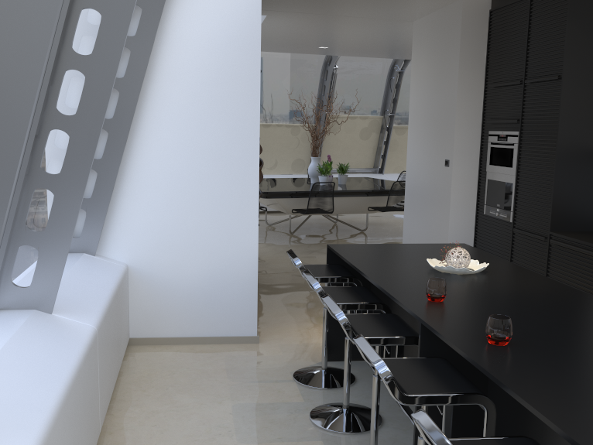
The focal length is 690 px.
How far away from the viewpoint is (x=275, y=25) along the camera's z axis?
856cm

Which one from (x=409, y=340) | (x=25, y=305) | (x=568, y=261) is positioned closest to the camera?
(x=409, y=340)

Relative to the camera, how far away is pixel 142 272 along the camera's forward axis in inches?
201

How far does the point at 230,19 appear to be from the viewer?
16.2 ft

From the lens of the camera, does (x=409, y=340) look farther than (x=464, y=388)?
Yes

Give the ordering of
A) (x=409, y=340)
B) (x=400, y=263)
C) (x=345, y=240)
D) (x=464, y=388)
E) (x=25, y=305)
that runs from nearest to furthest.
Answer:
(x=464, y=388)
(x=409, y=340)
(x=25, y=305)
(x=400, y=263)
(x=345, y=240)

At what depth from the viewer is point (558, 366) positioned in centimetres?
240

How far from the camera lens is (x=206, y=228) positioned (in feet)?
16.8

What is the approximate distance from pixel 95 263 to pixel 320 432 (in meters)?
2.03

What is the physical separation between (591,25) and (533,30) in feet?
1.89

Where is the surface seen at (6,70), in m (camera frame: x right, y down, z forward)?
(-0.76, -0.40, 1.78)

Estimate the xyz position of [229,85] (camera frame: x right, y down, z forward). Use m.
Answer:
(-0.49, -1.00, 5.01)

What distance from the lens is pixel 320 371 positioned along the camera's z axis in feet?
14.9

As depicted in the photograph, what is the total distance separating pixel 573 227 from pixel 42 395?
15.0 feet

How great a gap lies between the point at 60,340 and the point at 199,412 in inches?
45.4

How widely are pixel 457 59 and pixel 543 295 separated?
3930 millimetres

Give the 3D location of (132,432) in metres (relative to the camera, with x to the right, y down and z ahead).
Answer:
(-0.90, 1.15, 3.68)

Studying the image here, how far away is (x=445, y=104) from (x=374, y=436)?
4595 mm

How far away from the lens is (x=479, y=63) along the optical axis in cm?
685

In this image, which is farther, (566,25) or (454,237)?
(454,237)

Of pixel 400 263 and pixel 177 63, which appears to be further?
pixel 177 63

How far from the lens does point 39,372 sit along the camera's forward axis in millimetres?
2687

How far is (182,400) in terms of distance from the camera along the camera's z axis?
4138mm
